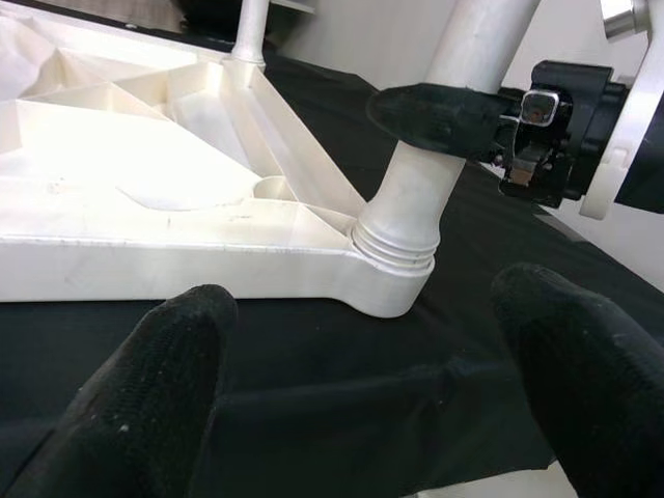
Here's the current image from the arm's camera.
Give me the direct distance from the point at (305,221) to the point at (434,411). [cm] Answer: That's roughly 12.2 cm.
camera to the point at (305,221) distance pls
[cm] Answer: Looks like 19.8 cm.
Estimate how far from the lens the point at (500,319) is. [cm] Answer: I'd say 9.3 cm.
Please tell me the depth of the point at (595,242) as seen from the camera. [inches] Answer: Roughly 23.2 in from the viewpoint.
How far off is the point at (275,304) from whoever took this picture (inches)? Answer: 8.7 in from the camera.
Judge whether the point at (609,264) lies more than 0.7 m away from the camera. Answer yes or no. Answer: no
